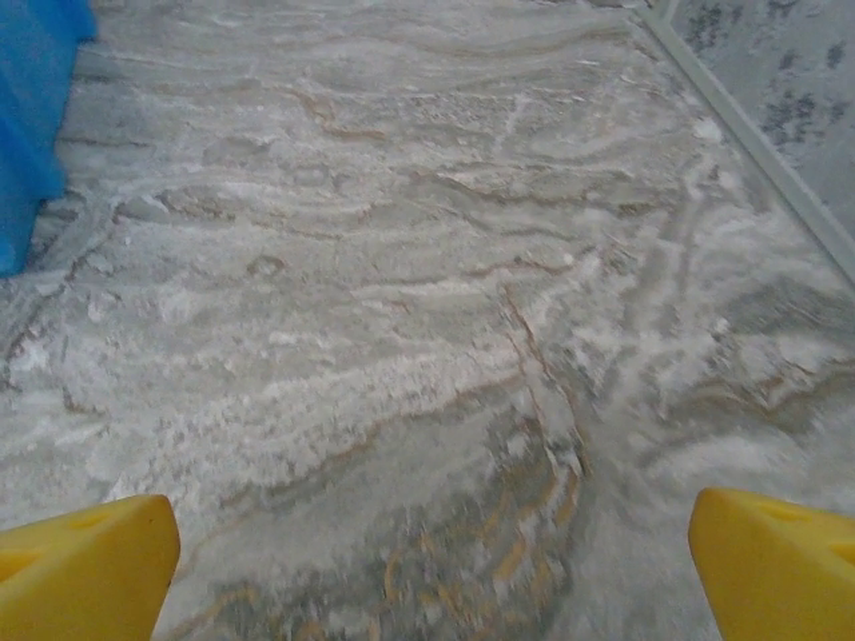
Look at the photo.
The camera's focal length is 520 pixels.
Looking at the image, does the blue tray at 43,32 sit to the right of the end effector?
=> no
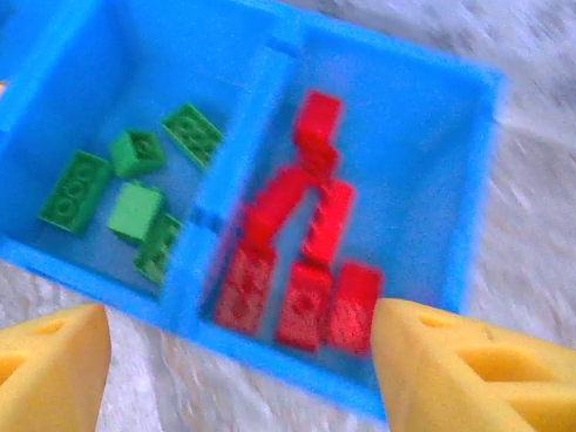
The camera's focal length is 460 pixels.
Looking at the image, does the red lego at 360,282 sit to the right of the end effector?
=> yes
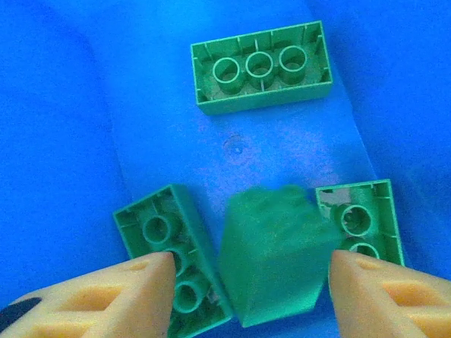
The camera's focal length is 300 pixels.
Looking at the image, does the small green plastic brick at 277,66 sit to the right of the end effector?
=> yes
